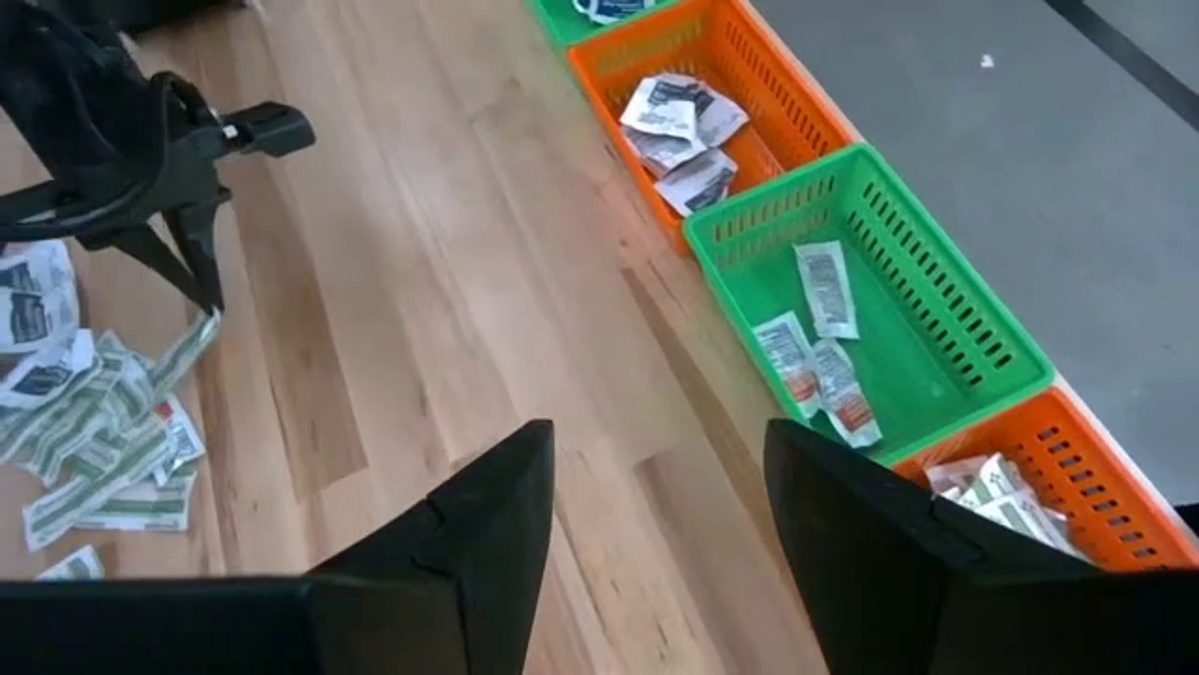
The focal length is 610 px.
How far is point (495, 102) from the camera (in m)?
0.439
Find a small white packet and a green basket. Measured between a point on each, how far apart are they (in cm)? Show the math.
Small white packet: at (843, 400), depth ≈ 31.4 cm
Green basket: at (950, 362), depth ≈ 31.6 cm
Offset in the image plane ≈ 6.0 cm
Depth offset = 31.6 - 31.4 = 0.2 cm
Distance = √(offset in the image plane² + depth offset²) = √(6.0² + 0.2²) = 6.0 cm
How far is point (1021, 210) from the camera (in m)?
1.306
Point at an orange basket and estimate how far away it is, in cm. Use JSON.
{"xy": [701, 38], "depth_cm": 40.5}
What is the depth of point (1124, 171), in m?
1.319
